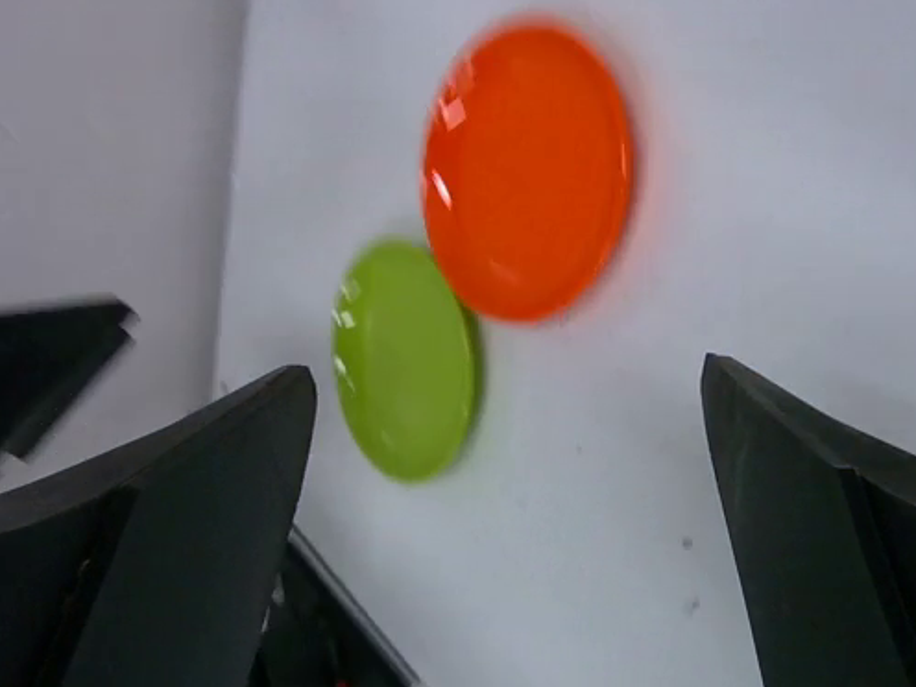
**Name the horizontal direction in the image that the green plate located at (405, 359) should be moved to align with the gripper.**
right

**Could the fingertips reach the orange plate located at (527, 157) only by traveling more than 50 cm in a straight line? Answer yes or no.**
No.

